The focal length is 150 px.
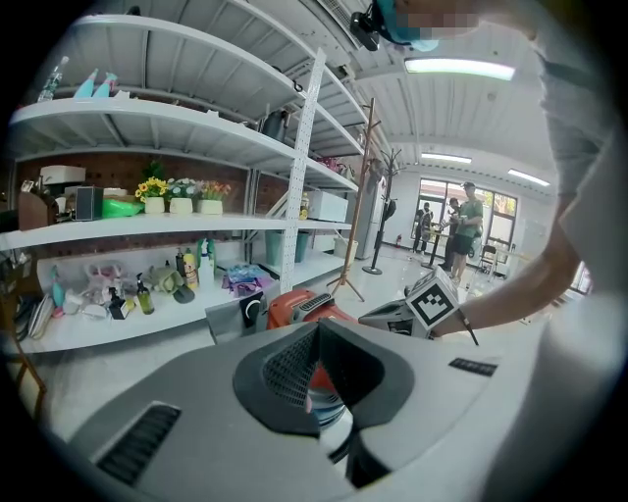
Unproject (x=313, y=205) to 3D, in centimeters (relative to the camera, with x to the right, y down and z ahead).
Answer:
(-3.1, -40.5, 126.8)

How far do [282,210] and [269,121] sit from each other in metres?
0.559

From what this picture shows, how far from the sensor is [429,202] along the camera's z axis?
416.8cm

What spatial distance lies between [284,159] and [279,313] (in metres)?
0.945

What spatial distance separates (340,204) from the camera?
4.777 ft

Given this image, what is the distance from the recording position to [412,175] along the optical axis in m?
4.139

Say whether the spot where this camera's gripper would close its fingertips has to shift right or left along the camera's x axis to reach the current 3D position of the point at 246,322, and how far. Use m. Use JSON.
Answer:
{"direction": "left", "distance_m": 0.221}

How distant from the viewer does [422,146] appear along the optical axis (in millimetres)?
2855

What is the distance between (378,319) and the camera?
10.25 inches

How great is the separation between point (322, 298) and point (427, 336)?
0.796 ft

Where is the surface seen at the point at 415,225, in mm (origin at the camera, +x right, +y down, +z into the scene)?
(3288, -846, 4382)

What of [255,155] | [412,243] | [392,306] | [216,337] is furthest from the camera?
[412,243]

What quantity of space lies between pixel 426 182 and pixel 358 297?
516.3 centimetres

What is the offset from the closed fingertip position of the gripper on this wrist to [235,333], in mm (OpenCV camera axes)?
(-257, 199, 273)

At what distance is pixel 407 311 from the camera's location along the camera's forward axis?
233mm

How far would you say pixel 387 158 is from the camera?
338.6 centimetres

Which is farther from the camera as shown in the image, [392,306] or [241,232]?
[241,232]

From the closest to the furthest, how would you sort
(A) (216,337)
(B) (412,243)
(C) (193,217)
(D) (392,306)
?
1. (D) (392,306)
2. (A) (216,337)
3. (C) (193,217)
4. (B) (412,243)

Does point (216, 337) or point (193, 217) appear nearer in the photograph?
point (216, 337)

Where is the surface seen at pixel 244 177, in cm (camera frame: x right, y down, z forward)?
(-64.6, -65.9, 117.1)

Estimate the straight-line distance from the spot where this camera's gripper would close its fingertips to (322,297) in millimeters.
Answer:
267

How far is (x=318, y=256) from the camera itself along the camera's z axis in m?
1.768

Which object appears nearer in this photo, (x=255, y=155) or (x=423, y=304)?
(x=423, y=304)

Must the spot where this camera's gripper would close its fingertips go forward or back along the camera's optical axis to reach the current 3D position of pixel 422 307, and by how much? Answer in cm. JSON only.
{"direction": "forward", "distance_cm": 8.8}

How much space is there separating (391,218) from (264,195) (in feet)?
14.818

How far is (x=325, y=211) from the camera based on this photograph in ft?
4.205

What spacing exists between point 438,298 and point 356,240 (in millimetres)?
2331
